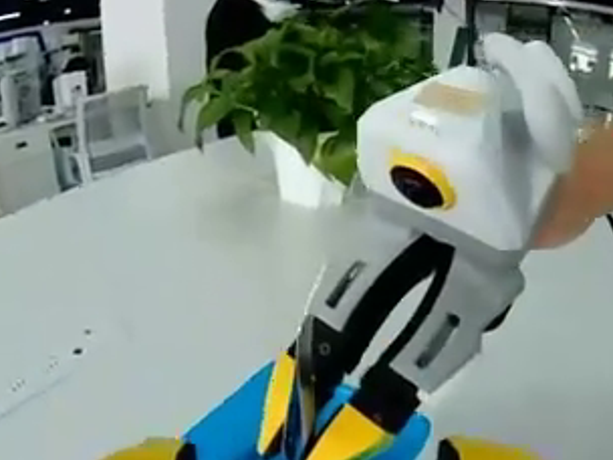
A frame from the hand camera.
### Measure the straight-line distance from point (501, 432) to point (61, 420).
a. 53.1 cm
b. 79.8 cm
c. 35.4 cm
c

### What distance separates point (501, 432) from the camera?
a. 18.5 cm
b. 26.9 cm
b

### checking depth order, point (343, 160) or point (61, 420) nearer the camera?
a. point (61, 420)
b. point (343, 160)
a

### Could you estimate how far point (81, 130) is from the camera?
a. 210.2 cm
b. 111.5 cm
a

